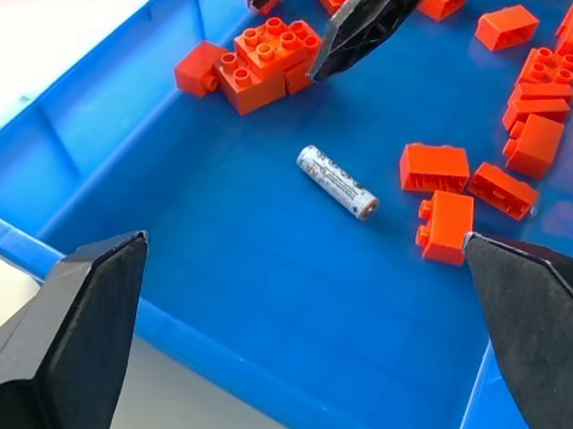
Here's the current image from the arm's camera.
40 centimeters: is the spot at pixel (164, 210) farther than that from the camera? No.
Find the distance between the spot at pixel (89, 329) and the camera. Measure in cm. 6.9 centimeters.
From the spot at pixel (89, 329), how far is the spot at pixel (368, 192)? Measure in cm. 16.2 centimeters.
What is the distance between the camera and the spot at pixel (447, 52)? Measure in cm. 28.9 centimeters.
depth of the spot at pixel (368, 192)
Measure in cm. 21.5 centimeters.
